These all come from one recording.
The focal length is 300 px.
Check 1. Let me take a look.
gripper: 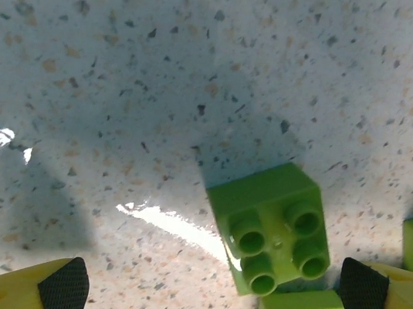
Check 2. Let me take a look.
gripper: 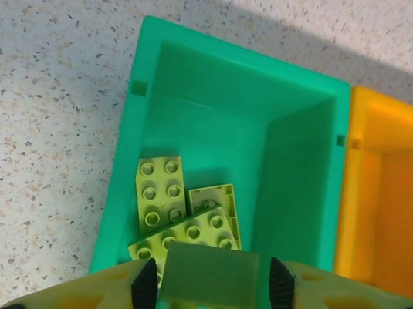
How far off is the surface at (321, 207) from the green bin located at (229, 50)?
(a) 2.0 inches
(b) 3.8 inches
b
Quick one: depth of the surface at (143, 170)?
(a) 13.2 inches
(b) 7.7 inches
b
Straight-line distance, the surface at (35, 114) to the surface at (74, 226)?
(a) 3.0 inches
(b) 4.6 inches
a
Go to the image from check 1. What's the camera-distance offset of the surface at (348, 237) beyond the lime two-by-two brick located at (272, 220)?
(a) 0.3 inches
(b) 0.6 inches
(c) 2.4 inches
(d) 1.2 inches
d
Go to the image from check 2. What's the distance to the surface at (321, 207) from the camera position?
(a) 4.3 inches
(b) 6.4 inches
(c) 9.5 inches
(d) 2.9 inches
b
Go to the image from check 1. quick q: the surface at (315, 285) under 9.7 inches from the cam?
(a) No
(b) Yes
b
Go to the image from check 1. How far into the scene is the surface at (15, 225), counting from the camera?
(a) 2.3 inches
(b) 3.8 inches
b
